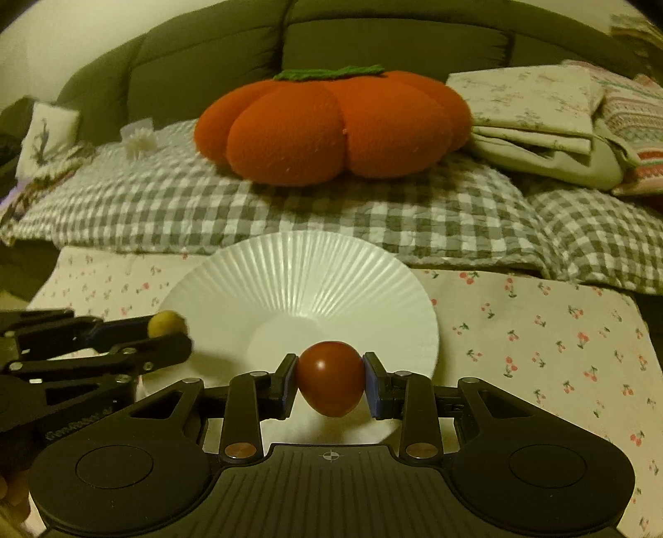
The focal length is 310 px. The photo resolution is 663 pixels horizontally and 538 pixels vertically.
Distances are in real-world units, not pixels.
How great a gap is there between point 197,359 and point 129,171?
409 mm

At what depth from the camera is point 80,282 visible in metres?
0.32

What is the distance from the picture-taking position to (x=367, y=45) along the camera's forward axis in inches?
22.85

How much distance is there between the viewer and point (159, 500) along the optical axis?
3.8 centimetres

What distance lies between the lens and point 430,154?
10.81 inches

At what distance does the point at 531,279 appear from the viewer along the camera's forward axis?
0.816ft

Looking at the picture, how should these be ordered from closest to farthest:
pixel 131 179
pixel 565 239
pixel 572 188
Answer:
pixel 565 239 → pixel 572 188 → pixel 131 179

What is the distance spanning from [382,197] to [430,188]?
0.06 meters

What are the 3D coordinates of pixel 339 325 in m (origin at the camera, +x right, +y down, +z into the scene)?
(0.006, 0.031, 0.240)

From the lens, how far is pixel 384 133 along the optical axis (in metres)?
0.26

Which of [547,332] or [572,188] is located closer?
[547,332]

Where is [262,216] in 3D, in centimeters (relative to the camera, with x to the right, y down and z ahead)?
(-7.4, -7.4, 31.5)

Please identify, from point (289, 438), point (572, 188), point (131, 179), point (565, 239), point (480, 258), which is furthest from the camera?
point (131, 179)

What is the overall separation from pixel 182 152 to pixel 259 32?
0.49 meters

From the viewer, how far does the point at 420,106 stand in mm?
260

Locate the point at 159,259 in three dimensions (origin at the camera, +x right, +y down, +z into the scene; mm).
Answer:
(-209, -32, 333)

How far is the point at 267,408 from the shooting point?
93 millimetres

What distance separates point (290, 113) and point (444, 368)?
264mm

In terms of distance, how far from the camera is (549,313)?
230 mm

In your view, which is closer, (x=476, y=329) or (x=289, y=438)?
(x=289, y=438)

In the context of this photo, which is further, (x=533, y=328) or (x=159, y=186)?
(x=159, y=186)

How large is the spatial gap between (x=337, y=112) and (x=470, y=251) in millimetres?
183

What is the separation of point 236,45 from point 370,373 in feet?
2.96
